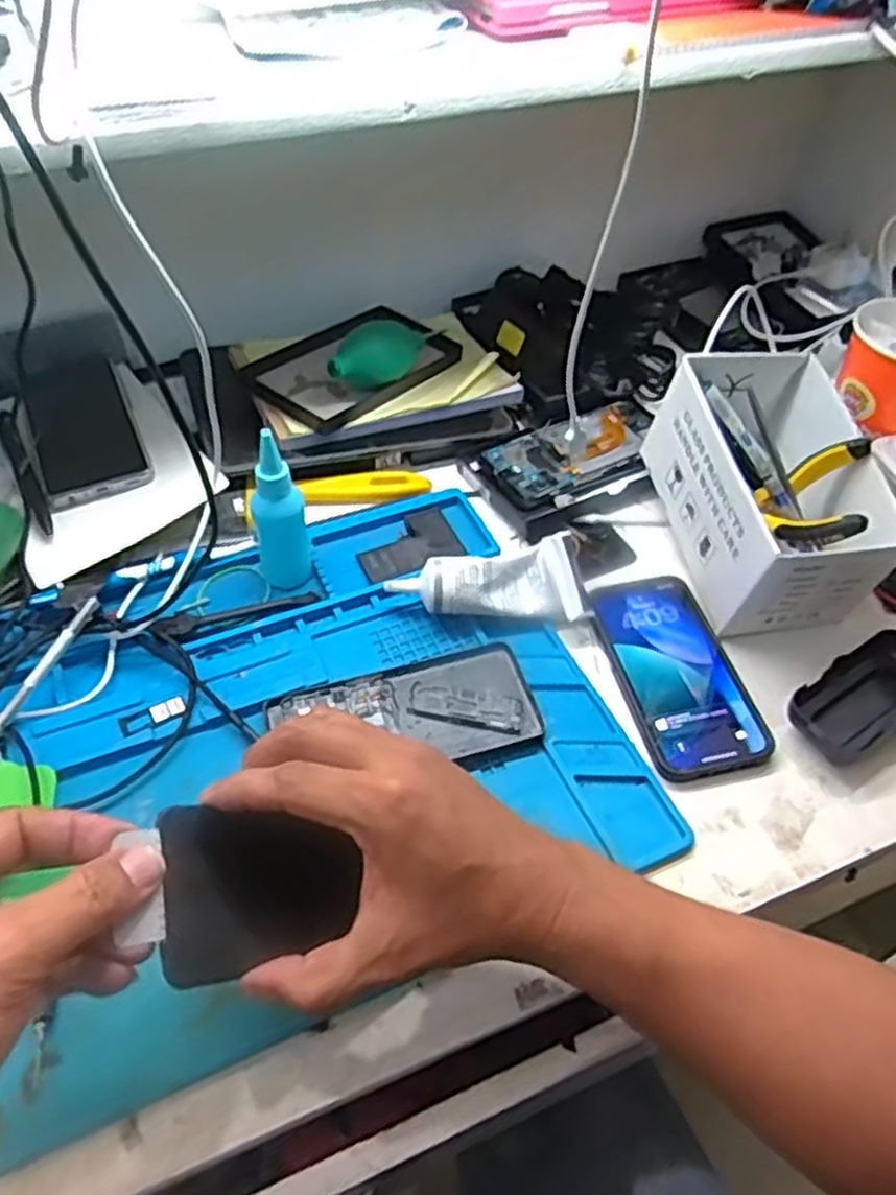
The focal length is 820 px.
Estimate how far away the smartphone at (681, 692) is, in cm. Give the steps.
Edges: (638, 581), (723, 774)
True size across the line of sight ≈ 13.8 cm
Size in pixels = √((723 − 638)² + (774 − 581)²) = 211 px
Depth = focal length × true size / size in pixels = 820 × 13.8 / 211 = 53.6 cm
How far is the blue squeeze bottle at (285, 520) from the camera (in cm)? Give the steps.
Edges: (264, 428), (291, 591)
True size across the line of sight ≈ 11.0 cm
Size in pixels = √((291 − 264)² + (591 − 428)²) = 165 px
Depth = focal length × true size / size in pixels = 820 × 11.0 / 165 = 54.7 cm
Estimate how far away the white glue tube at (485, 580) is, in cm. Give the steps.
Edges: (385, 591), (570, 555)
True size across the line of sight ≈ 12.9 cm
Size in pixels = √((570 − 385)² + (591 − 555)²) = 188 px
Depth = focal length × true size / size in pixels = 820 × 12.9 / 188 = 56.3 cm
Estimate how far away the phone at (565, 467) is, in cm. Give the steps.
Edges: (490, 476), (647, 420)
True size across the line of sight ≈ 13.5 cm
Size in pixels = √((647 − 490)² + (476 − 420)²) = 167 px
Depth = focal length × true size / size in pixels = 820 × 13.5 / 167 = 66.3 cm
